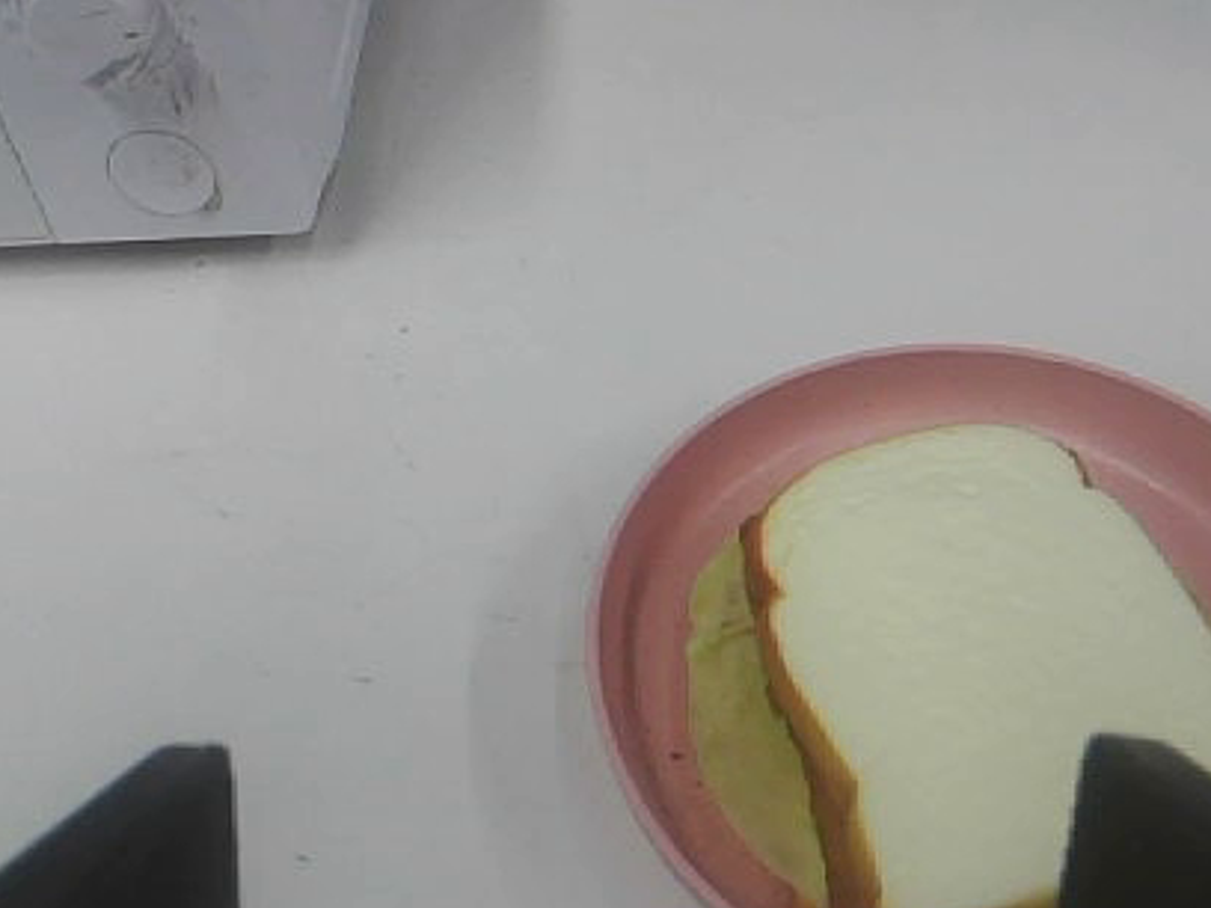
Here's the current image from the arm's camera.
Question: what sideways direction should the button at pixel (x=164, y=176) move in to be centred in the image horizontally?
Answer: Right

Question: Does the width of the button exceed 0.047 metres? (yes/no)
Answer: No

